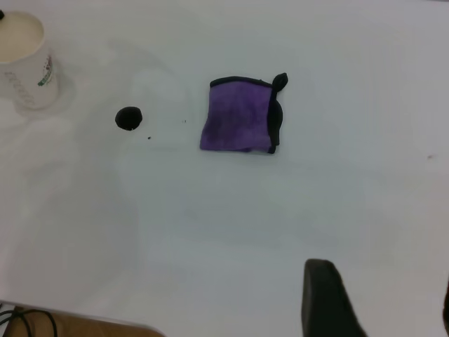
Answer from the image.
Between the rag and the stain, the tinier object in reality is the stain.
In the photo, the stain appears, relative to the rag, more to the left.
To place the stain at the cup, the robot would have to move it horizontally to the left in the image.
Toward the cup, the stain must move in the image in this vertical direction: up.
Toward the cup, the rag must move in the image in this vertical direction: up.
